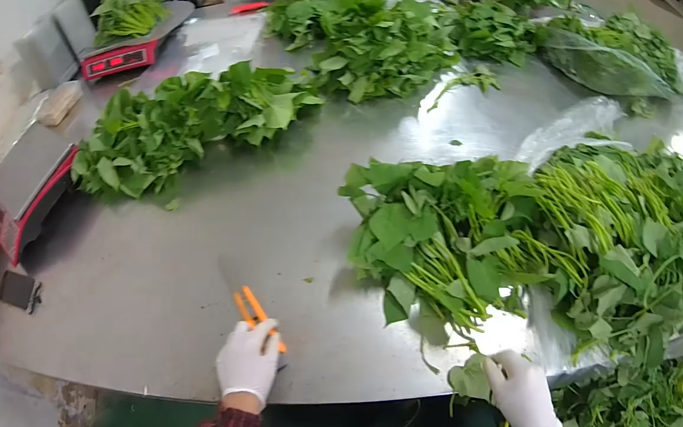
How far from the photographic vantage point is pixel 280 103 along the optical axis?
0.68 meters

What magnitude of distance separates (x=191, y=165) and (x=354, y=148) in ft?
1.13

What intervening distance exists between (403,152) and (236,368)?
1.640 feet

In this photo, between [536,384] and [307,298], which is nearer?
[536,384]

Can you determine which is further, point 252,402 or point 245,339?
point 245,339

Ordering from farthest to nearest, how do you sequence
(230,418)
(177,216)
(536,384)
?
(177,216) → (230,418) → (536,384)

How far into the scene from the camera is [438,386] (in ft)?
1.52

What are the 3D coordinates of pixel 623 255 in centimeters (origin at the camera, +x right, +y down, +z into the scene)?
(40.3, 5.5, 40.6)

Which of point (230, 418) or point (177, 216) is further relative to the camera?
point (177, 216)

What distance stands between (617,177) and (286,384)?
2.148 ft

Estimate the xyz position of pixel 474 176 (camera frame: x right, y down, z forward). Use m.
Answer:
(0.199, -0.058, 0.523)

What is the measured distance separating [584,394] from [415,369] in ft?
1.53

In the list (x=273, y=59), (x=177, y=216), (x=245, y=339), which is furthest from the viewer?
(x=273, y=59)

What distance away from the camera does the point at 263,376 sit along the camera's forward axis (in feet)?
1.38

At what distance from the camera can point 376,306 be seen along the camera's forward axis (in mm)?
538

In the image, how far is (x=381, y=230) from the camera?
0.52 meters

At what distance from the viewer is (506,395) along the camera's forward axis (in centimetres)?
33.9

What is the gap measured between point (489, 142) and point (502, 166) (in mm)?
182

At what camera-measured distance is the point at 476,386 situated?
45.6cm

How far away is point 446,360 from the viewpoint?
0.48 metres

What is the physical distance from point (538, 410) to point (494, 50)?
35.91 inches

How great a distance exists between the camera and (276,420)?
1.737 feet

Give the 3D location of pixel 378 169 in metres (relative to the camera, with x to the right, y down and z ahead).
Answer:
(0.052, -0.063, 0.519)
